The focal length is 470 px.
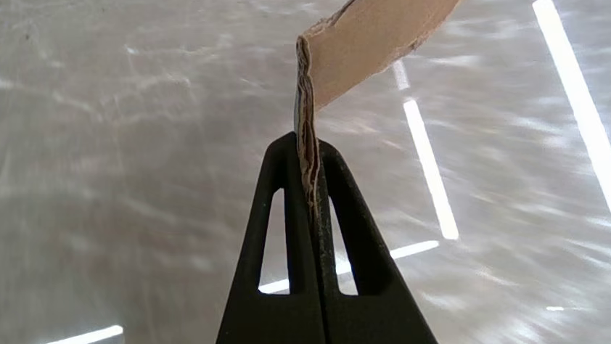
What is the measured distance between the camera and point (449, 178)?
23.5 centimetres

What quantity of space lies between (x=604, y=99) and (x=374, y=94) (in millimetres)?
135

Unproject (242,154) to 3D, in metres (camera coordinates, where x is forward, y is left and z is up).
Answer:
(0.209, 0.028, 0.008)

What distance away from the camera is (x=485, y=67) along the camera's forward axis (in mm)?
258

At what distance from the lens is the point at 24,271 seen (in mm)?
171

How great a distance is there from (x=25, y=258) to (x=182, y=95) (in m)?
0.092

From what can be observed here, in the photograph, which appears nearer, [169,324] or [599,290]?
[169,324]

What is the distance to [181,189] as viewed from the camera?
19.7 centimetres

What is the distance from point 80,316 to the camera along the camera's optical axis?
17.3 cm

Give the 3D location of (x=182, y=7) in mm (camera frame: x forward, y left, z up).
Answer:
(219, 58, 77)

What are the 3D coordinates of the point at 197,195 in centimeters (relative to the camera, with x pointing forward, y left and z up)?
(19.8, 4.6, -1.0)

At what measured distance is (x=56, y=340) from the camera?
0.169 meters

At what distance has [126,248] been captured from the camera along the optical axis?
0.184 metres

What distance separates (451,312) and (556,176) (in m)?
0.093

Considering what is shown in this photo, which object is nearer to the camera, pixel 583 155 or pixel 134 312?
pixel 134 312

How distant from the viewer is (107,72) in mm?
201

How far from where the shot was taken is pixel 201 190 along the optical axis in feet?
0.654

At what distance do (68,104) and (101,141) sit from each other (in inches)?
0.85

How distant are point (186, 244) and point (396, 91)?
0.412 feet

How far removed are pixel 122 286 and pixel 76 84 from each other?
8.8 cm

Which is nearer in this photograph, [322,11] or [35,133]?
[35,133]
